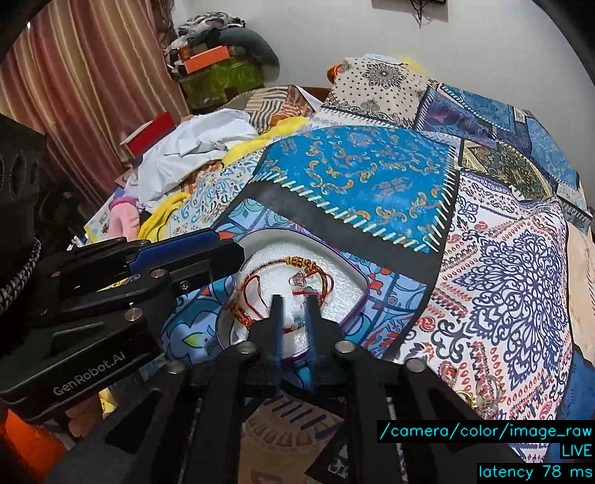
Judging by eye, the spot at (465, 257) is 0.155 m from the camera.
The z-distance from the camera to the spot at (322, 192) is 0.225 m.
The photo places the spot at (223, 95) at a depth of 1.170 m.
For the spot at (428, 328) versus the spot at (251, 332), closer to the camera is the spot at (251, 332).
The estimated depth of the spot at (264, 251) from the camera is 0.170 m.
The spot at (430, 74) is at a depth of 0.826 m.
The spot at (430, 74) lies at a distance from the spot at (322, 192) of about 1.320 m.
